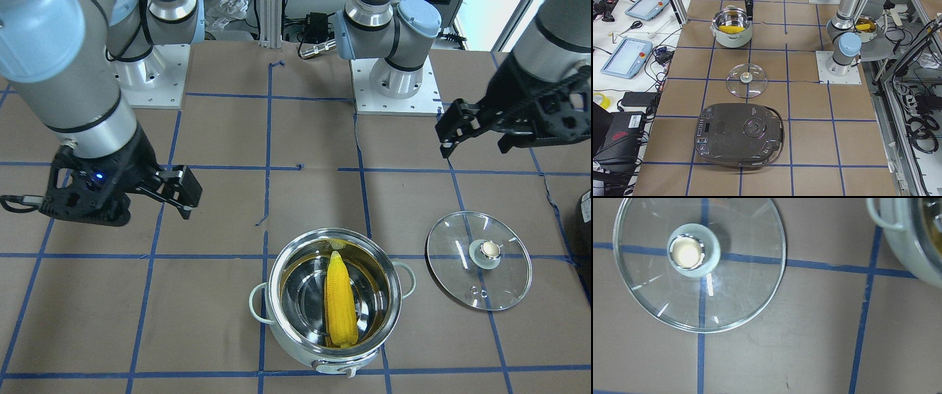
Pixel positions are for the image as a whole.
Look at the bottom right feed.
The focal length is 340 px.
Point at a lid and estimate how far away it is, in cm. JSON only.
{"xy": [737, 276], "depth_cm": 49.1}
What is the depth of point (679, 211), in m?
0.466
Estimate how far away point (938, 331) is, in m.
0.513
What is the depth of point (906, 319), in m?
0.508
